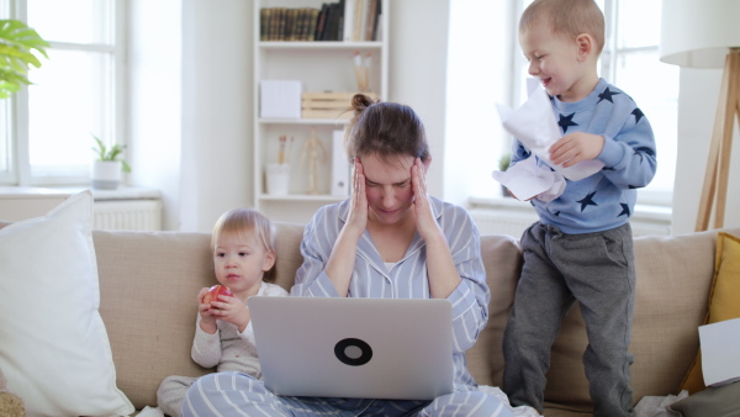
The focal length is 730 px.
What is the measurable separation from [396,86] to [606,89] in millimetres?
2504

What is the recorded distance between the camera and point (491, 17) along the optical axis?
4.06 m

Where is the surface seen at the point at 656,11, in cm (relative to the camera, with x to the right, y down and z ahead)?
(137, -94, 351)

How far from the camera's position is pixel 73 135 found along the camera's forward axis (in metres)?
4.08

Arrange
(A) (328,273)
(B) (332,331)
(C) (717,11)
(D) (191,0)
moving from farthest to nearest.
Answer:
(D) (191,0) > (C) (717,11) > (A) (328,273) > (B) (332,331)

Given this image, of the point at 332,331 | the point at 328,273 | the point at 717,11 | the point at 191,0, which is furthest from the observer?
the point at 191,0

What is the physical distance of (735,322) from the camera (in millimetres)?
1617

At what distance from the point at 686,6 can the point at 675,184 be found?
33.1 inches

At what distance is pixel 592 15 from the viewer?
1564mm

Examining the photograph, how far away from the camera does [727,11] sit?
211 cm

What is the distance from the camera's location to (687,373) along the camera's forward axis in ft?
5.64

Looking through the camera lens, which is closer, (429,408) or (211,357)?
(429,408)

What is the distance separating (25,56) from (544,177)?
1.96 meters

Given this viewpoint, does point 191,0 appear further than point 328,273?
Yes

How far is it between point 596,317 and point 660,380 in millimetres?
284

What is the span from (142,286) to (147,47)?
2.73m

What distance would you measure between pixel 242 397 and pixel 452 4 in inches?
118

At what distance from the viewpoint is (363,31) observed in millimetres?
4008

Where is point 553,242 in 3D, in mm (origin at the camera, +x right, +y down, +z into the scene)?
(418, 77, 1670)

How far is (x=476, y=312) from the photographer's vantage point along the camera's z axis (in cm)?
147

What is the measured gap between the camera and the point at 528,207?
12.6ft

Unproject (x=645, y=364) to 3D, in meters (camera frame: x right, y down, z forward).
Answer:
(0.65, 0.37, 1.73)

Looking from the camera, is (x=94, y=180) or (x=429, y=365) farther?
(x=94, y=180)
